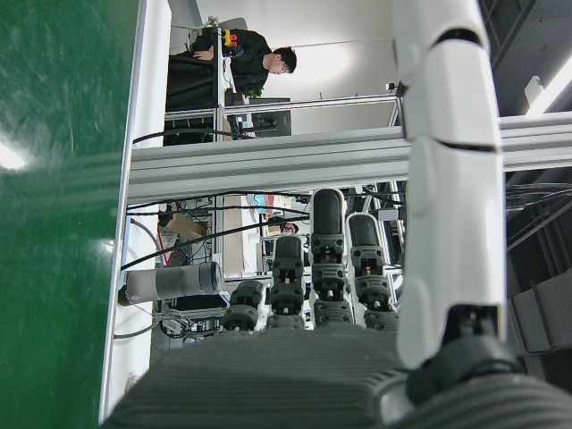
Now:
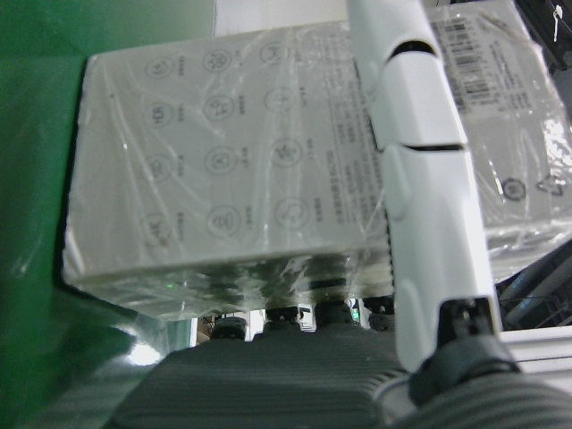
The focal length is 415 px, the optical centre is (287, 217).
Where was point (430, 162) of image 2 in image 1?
moved
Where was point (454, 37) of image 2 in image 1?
out of view
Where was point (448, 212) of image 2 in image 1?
moved
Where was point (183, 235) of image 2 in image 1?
out of view
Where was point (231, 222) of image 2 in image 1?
out of view
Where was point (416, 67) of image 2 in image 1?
moved
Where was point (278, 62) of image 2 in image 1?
out of view
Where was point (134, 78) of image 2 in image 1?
out of view
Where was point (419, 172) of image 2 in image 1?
moved
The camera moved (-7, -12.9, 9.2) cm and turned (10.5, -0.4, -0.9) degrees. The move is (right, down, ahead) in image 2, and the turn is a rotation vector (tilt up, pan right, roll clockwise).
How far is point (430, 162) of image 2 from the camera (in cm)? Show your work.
In image 1: it moved, so can't triangulate
Depth by eye ~ 8.1 cm
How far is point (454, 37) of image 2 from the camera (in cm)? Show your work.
In image 1: out of view, so can't triangulate
Depth by eye ~ 12.7 cm
